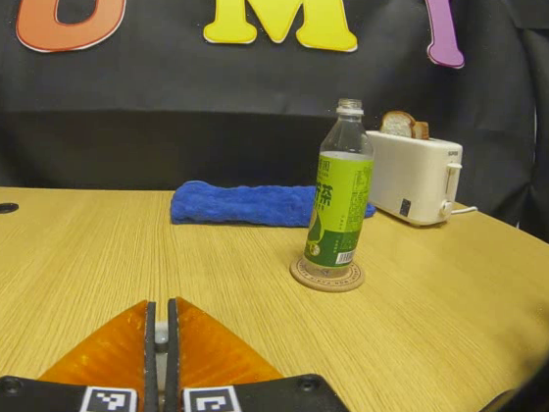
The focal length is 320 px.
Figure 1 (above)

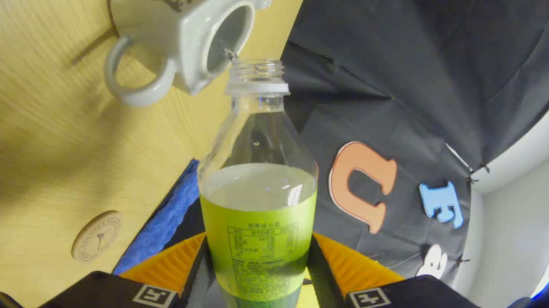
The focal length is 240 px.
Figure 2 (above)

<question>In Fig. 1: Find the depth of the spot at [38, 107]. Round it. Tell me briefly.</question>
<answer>Looks like 0.50 meters.</answer>
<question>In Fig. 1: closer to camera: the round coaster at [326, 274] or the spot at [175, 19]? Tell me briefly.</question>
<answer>Pretty sure it's the round coaster at [326, 274].</answer>
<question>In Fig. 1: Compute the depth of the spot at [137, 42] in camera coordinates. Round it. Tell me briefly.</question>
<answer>Looks like 0.53 meters.</answer>
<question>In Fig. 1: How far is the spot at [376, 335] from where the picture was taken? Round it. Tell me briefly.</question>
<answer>I'd estimate 0.25 meters.</answer>
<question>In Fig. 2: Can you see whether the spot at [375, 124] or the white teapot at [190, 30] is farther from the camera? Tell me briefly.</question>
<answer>The spot at [375, 124].</answer>
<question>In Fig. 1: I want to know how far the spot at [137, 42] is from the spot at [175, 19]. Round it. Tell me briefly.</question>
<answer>approx 0.10 meters</answer>
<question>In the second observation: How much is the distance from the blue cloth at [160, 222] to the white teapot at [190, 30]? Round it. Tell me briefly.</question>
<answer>About 0.54 meters.</answer>
